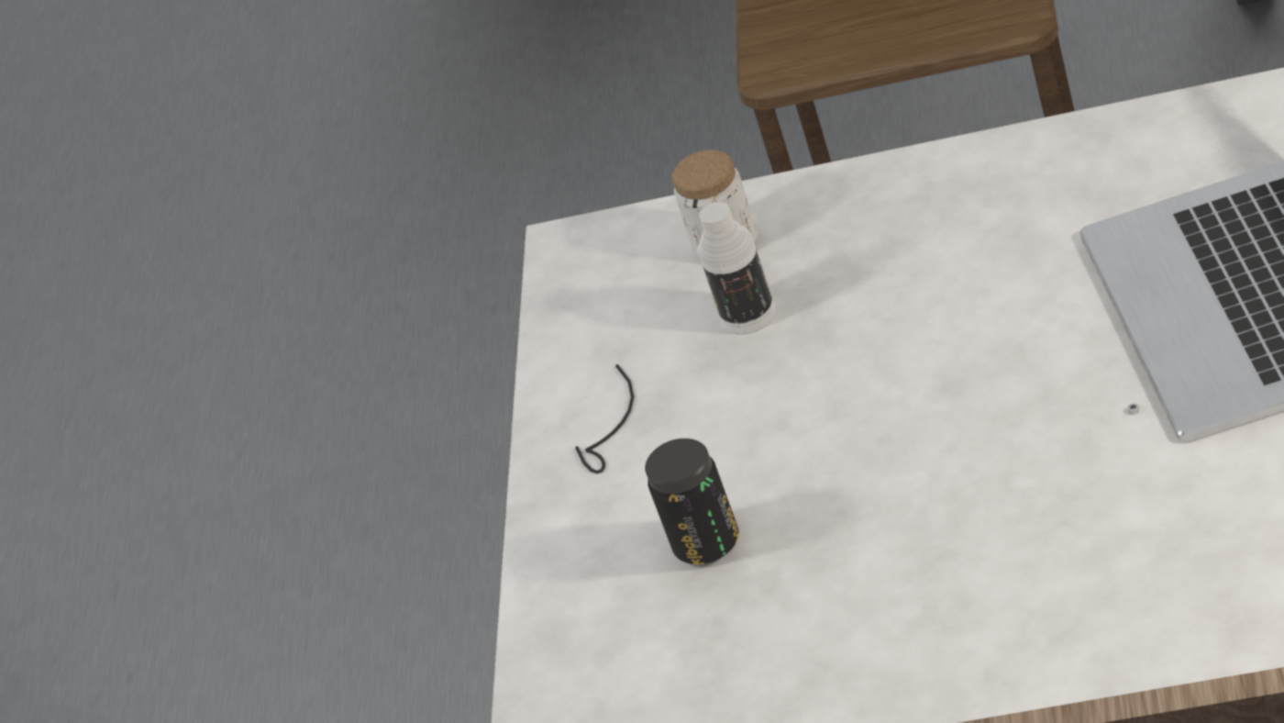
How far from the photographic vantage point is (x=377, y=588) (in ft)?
13.54

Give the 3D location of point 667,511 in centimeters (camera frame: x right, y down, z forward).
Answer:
(2.2, 13.3, 259.0)

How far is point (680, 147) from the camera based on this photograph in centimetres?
470.3

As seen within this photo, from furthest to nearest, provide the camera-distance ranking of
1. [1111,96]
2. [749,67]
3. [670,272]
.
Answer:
[1111,96], [749,67], [670,272]

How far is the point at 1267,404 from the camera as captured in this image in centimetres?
257.3

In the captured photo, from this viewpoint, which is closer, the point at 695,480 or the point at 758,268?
the point at 695,480

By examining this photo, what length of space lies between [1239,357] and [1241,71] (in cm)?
191.9

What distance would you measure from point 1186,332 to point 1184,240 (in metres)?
0.13

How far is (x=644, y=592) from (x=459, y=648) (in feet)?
4.59

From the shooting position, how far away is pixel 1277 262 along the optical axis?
8.873 ft

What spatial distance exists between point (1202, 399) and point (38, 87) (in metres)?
3.25

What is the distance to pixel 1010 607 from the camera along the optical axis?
2495 millimetres

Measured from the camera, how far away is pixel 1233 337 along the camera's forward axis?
2.65 metres

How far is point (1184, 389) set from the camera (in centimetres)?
261.5

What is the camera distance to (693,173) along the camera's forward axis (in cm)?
290.2

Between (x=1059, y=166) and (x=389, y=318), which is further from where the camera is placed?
(x=389, y=318)

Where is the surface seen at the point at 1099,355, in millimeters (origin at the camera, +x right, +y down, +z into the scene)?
(421, -5, 2695)
